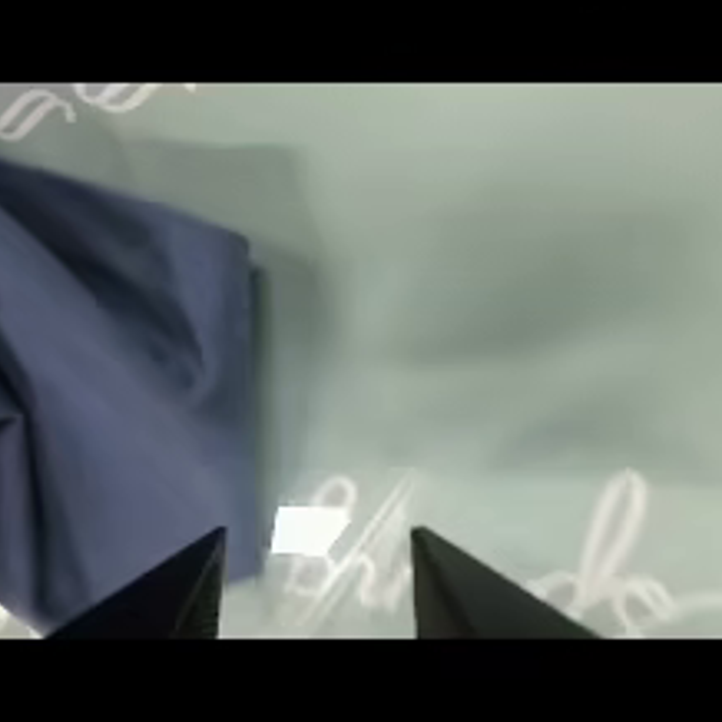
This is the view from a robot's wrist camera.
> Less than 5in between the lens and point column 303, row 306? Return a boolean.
False
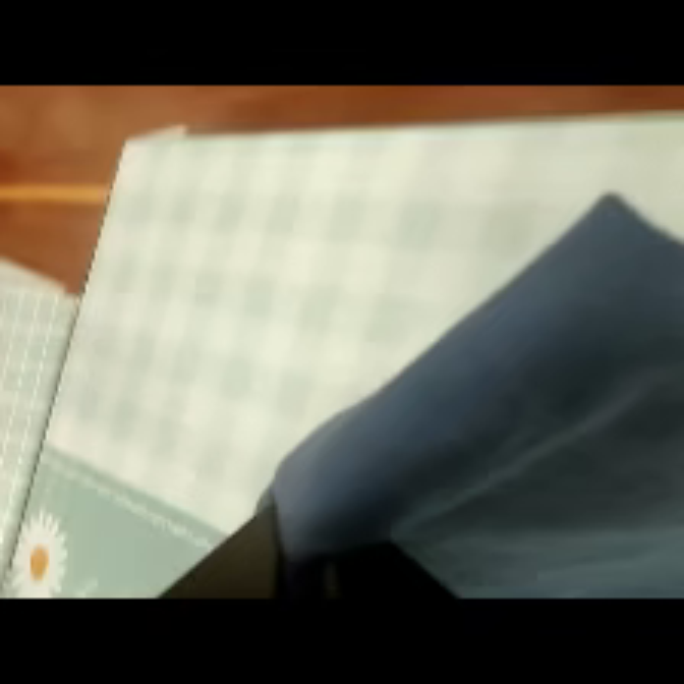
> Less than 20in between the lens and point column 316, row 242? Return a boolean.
False
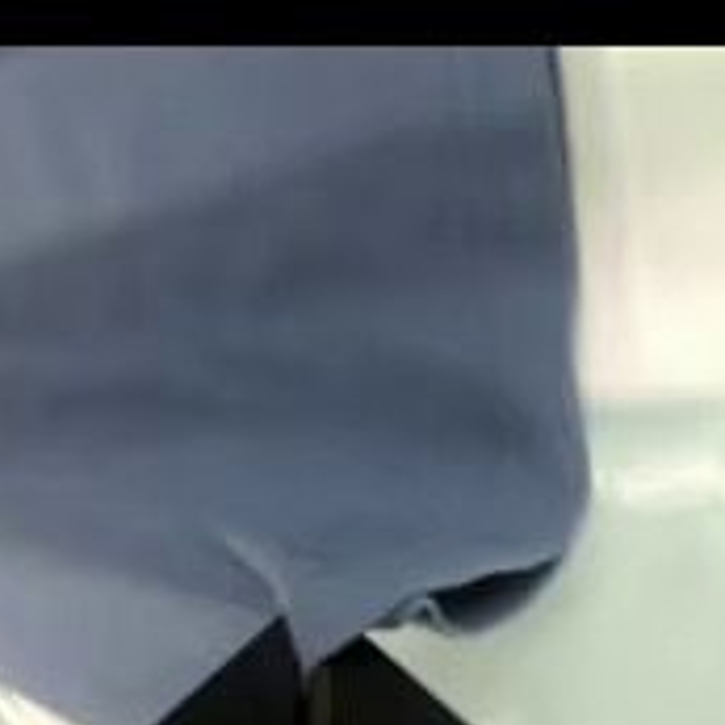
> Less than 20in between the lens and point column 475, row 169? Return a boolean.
True
